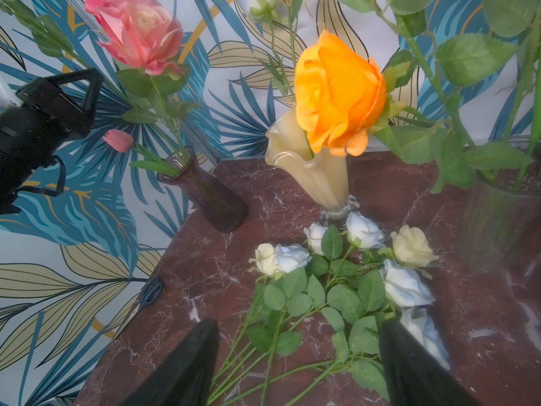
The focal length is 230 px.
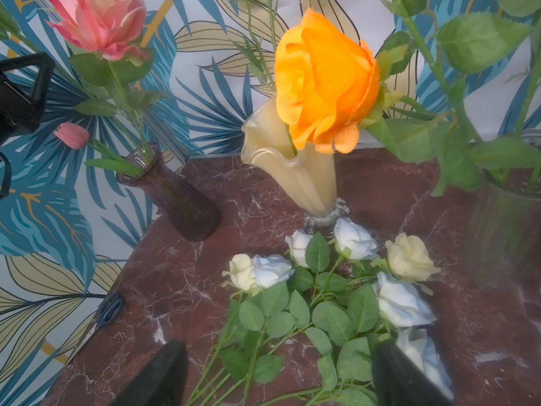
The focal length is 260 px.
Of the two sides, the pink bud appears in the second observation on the left.
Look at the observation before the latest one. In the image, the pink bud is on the left.
